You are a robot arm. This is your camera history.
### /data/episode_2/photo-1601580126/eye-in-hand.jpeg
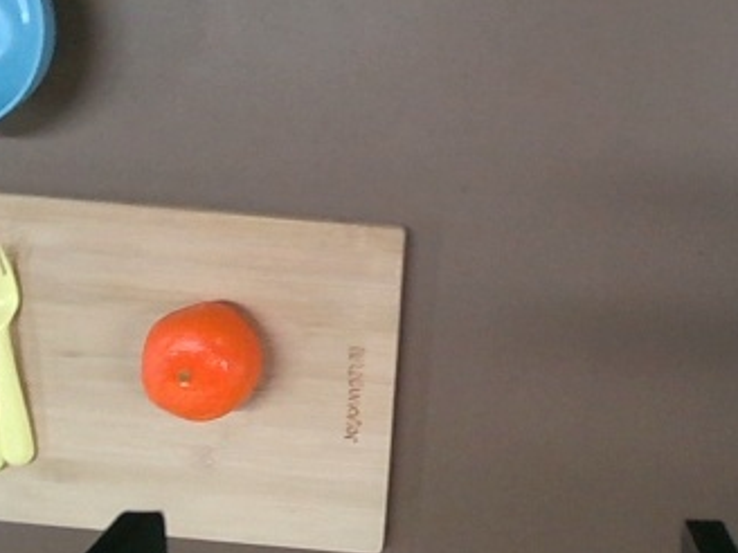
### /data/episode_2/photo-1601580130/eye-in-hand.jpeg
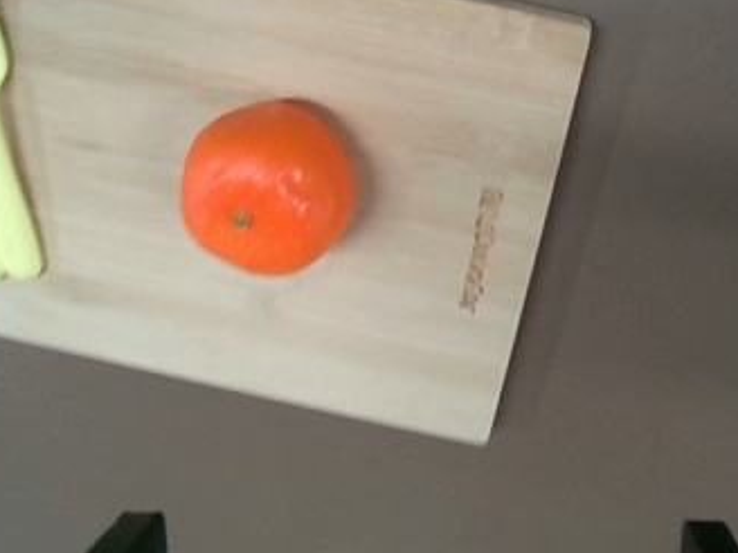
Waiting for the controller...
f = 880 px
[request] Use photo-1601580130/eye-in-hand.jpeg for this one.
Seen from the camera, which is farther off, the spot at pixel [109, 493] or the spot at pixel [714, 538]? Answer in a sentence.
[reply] Of the spot at pixel [109, 493] and the spot at pixel [714, 538], the camera is farther from the spot at pixel [109, 493].
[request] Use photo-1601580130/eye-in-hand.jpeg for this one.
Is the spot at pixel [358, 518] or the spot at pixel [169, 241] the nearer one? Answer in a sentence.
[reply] Comparing the spot at pixel [358, 518] and the spot at pixel [169, 241], the smaller distance from the camera belongs to the spot at pixel [169, 241].
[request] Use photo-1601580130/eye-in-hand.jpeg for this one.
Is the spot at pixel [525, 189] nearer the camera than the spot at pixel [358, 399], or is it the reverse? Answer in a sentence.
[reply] Between the spot at pixel [525, 189] and the spot at pixel [358, 399], the one closer to the camera is the spot at pixel [525, 189].
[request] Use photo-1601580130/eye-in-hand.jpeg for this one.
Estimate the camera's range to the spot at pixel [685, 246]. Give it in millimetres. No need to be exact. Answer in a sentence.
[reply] The camera's distance to the spot at pixel [685, 246] comes out to 410 mm.
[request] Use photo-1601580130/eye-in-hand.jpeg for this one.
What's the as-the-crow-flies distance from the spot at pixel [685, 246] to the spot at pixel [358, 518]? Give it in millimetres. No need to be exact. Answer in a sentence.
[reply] A straight line from the spot at pixel [685, 246] to the spot at pixel [358, 518] would be 271 mm long.
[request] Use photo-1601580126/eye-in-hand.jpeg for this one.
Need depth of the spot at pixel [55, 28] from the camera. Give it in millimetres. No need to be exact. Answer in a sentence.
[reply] The spot at pixel [55, 28] has a depth from the camera of 568 mm.
